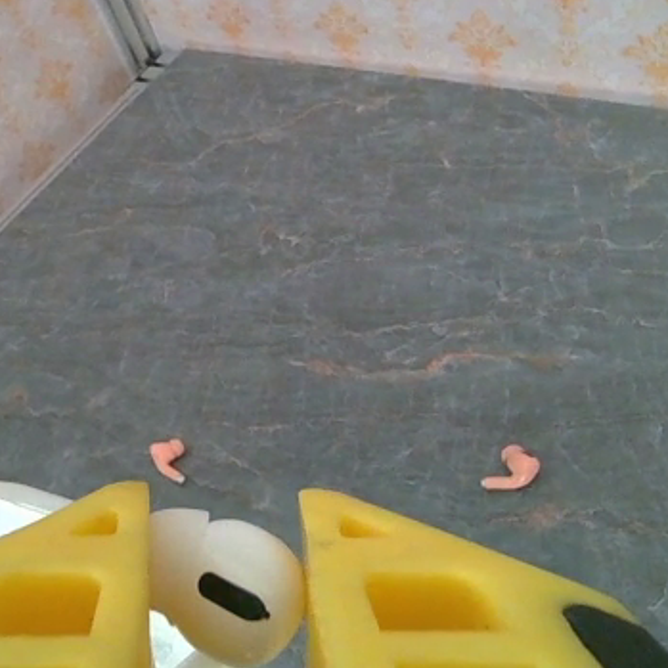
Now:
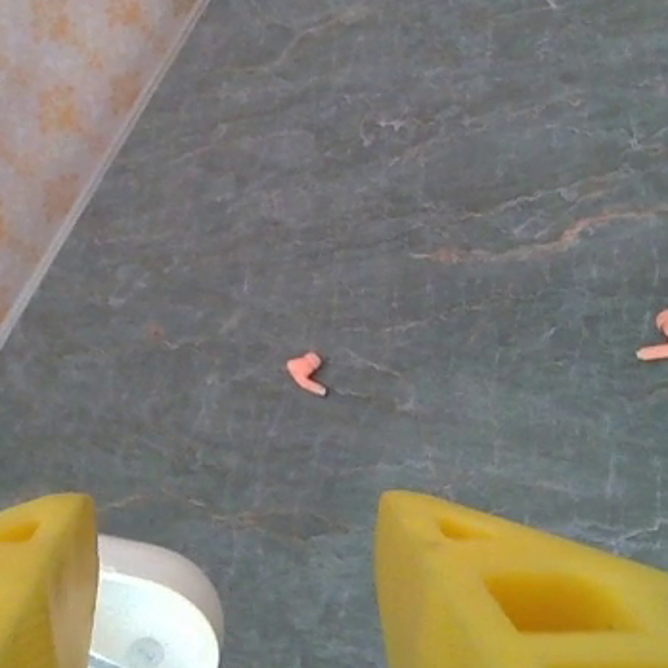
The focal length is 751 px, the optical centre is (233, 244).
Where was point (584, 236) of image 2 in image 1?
[448, 369]
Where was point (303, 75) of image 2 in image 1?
[214, 179]
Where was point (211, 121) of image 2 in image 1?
[117, 204]
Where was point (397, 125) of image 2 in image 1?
[294, 240]
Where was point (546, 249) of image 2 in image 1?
[413, 375]
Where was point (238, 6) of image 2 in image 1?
[163, 106]
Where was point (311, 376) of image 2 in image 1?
[172, 462]
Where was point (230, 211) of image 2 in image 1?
[120, 291]
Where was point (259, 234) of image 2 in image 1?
[144, 318]
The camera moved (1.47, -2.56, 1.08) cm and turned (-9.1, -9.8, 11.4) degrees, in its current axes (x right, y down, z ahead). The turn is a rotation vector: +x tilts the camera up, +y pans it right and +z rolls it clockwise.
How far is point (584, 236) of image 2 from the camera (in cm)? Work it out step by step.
In image 1: (448, 369)
Lens distortion: small
With the camera's turn undone = (448, 369) rotated by (9.1, 9.8, -11.4) degrees = (602, 193)
Shift in y = 193 − 236 = -43 px
Pixels from centre = 193 − 244 = -51 px
Depth = (focal length × move down − pixels from centre × move ahead) ÷ shift = (751 × (-2.56) − (-51) × 1.08) ÷ (-43) = (-1922.56 − (-55.08)) ÷ (-43) = -1867.48 ÷ (-43) = 43.4 cm
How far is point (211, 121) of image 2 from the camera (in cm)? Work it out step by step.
In image 1: (117, 204)
Lens distortion: small
With the camera's turn undone = (117, 204) rotated by (9.1, 9.8, -11.4) degrees = (227, 95)
Shift in y = 95 − 121 = -26 px
Pixels from centre = 95 − 244 = -149 px
Depth = (focal length × move down − pixels from centre × move ahead) ÷ shift = (751 × (-2.56) − (-149) × 1.08) ÷ (-26) = (-1922.56 − (-160.92)) ÷ (-26) = -1761.64 ÷ (-26) = 67.8 cm
